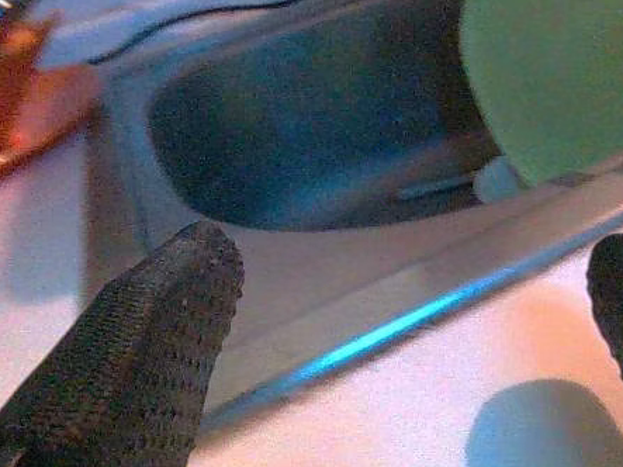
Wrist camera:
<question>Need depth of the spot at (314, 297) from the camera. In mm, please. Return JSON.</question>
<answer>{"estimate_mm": 164}</answer>
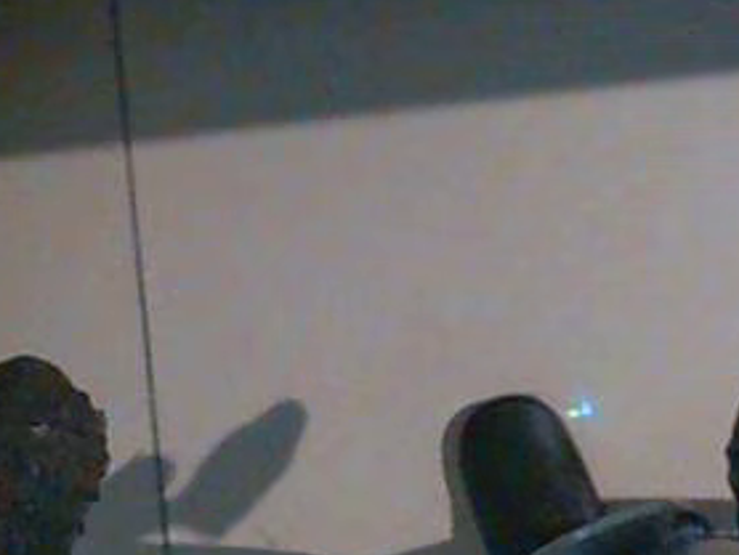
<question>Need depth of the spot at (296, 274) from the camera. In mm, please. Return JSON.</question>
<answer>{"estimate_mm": 638}</answer>
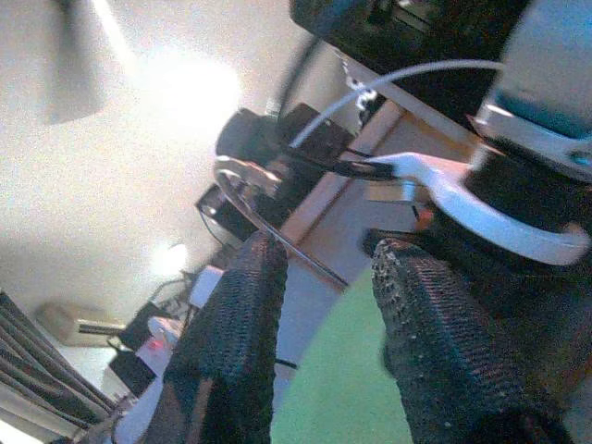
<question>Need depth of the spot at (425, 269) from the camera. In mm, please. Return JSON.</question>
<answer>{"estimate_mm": 76}</answer>
